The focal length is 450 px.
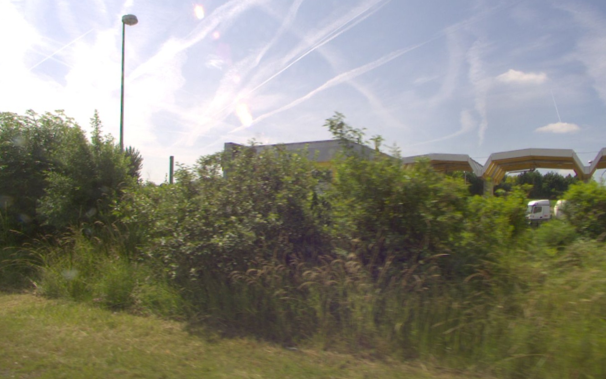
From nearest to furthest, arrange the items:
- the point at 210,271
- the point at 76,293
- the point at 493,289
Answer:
the point at 493,289, the point at 210,271, the point at 76,293

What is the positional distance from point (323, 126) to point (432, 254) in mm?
2194

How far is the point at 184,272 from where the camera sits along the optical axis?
713cm

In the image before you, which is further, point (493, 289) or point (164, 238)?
point (164, 238)

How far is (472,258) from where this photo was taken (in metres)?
5.74

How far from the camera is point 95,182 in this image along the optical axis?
387 inches

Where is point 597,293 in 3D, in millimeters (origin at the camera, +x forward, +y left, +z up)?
(4769, -3121, -1069)

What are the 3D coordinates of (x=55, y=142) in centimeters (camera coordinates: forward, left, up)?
(1137, 633, 114)

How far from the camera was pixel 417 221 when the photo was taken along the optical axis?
242 inches

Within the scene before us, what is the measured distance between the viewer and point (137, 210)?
7.85 m

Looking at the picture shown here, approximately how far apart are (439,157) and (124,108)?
16435 mm

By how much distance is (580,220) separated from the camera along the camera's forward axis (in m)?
6.67

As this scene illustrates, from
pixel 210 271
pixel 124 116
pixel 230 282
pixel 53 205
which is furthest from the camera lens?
pixel 124 116

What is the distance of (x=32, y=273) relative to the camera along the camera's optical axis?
877cm

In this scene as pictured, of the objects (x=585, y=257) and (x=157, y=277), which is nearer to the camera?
(x=585, y=257)

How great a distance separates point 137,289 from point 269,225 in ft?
7.84

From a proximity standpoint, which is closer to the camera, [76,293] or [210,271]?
[210,271]

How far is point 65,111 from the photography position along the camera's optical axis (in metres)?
11.4

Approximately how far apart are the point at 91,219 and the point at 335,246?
5532 mm

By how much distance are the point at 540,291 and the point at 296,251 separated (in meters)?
3.38

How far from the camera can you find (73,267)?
7.90 meters

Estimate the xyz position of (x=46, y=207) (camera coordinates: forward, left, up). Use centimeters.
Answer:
(916, 530, -36)

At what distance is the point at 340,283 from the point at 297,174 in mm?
1863
